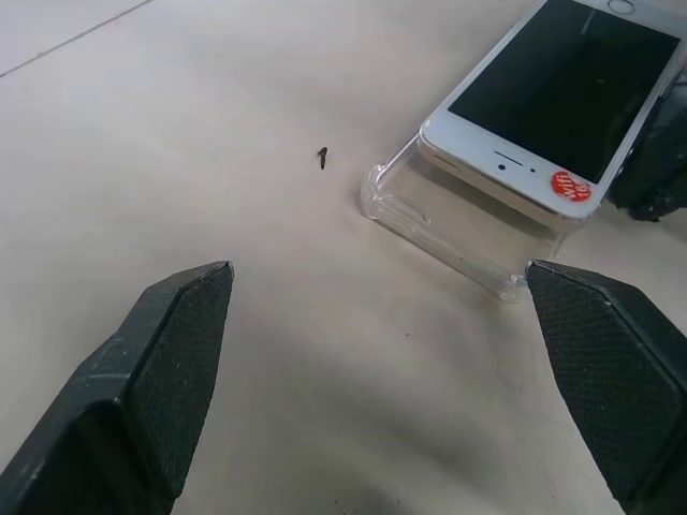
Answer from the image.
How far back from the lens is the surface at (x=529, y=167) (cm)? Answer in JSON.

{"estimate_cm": 12.9}

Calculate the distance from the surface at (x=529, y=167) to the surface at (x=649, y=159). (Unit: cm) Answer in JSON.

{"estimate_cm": 4.1}

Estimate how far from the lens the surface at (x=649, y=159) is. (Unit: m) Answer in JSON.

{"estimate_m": 0.133}

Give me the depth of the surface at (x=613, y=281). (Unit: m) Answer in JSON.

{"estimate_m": 0.076}

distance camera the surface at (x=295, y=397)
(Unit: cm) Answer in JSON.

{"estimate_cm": 10.3}

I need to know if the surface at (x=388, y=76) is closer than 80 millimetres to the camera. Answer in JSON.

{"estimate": false}

